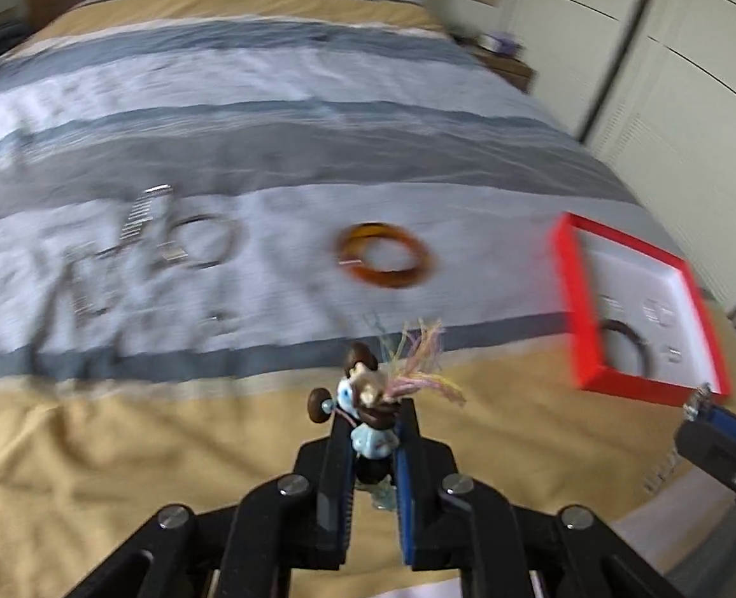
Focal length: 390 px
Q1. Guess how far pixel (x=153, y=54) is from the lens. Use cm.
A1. 64.9

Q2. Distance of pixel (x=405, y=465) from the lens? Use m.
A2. 0.085

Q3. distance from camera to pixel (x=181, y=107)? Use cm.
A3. 49.1

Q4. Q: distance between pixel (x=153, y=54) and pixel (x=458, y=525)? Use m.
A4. 0.968

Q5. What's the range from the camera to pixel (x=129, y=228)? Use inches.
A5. 12.4

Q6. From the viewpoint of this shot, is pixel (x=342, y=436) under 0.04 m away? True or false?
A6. False.

